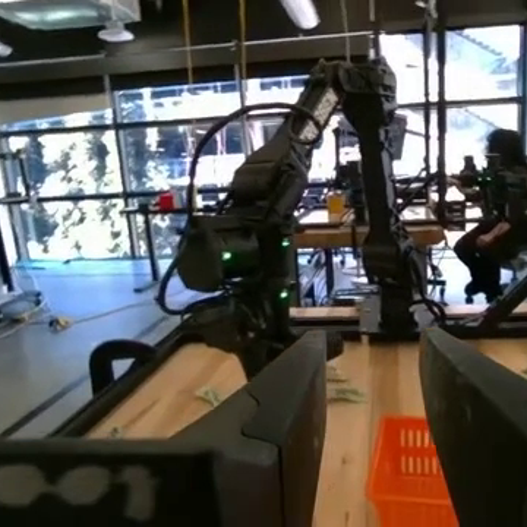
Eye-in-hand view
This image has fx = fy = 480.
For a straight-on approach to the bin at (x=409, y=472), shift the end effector 5.7 cm to the right and 26.5 cm down.
